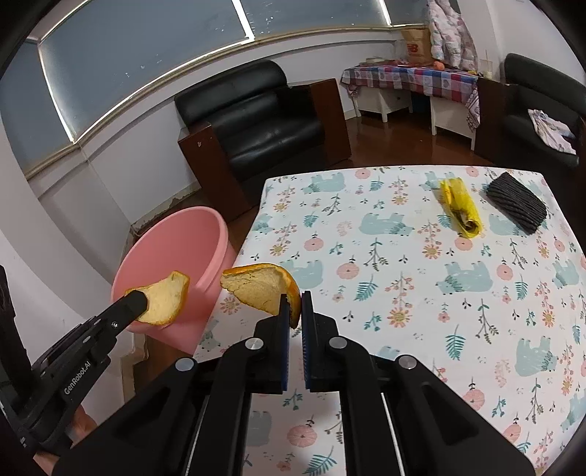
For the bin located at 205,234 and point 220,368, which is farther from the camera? the bin located at 205,234
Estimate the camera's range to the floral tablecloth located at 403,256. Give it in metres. about 0.222 m
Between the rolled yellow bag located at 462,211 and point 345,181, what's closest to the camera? the rolled yellow bag located at 462,211
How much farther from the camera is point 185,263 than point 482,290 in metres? about 0.244 m
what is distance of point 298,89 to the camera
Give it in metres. about 1.080 m
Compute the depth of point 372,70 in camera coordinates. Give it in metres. about 1.402 m
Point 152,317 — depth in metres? about 0.144 m
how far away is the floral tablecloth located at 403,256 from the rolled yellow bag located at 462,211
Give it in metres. about 0.096 m
